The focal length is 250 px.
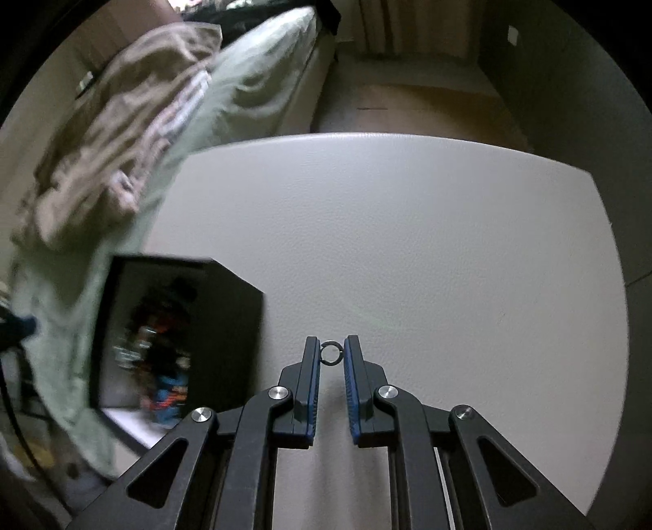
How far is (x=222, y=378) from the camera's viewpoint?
0.121 meters

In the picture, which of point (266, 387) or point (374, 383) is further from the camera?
point (266, 387)

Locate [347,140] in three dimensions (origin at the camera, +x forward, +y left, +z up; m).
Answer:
(0.191, -0.015, 0.119)

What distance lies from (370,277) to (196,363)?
0.353 ft

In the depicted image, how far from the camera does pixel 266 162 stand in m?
0.201

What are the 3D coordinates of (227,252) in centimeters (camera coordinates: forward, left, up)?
(17.8, 7.7, 2.1)

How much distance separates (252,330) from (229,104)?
380mm

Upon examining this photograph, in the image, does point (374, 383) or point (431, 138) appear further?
point (431, 138)

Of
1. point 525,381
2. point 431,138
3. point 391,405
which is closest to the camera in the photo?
point 391,405

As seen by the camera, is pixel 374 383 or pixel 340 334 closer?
pixel 374 383

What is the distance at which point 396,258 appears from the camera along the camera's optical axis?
0.151 m

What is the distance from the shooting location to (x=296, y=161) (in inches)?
7.62

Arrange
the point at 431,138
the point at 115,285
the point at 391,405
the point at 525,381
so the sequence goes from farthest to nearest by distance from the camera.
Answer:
the point at 431,138
the point at 115,285
the point at 525,381
the point at 391,405

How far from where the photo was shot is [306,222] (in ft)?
0.563

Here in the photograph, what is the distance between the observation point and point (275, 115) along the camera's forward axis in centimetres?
45.8

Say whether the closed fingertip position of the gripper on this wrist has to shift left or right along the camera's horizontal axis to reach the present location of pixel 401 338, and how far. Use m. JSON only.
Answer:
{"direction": "right", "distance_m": 0.040}

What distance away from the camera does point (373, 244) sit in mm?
157

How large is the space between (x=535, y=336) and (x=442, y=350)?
0.066 meters

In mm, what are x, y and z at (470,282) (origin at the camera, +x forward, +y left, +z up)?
(136, -86, -1)

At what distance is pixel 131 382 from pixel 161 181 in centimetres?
24.0

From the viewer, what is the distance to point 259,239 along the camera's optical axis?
175 mm

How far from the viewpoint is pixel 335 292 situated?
5.99 inches

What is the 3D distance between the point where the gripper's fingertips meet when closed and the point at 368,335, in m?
0.025

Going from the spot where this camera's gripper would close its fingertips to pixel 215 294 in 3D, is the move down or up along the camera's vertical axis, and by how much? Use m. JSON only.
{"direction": "up", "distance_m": 0.029}

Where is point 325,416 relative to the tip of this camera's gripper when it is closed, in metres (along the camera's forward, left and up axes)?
(0.001, 0.003, -0.042)

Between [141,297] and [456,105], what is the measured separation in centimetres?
117.0

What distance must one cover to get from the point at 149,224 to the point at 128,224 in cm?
4.2
